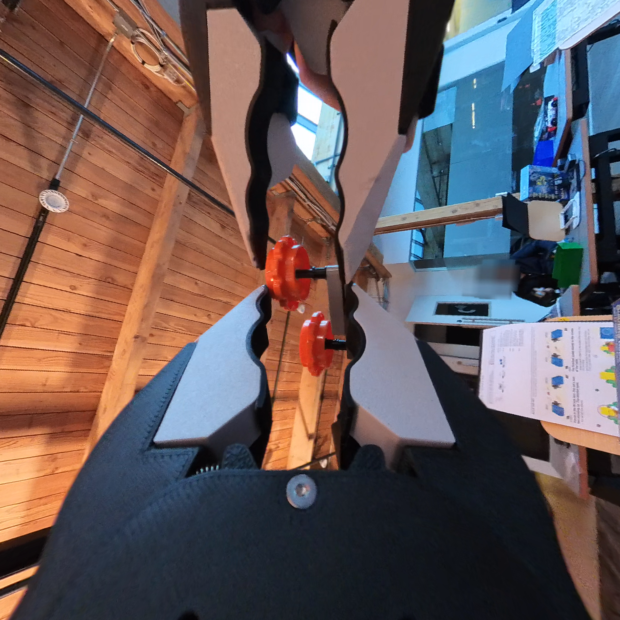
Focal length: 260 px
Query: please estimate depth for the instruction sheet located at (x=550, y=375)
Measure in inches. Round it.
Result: ~29 in.
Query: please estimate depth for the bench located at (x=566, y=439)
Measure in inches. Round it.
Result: ~27 in.
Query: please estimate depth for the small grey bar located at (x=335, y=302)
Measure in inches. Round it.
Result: ~5 in.
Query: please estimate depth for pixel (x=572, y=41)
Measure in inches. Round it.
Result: ~36 in.
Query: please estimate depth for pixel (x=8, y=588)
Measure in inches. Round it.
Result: ~48 in.
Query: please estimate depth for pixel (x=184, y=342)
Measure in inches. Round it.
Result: ~93 in.
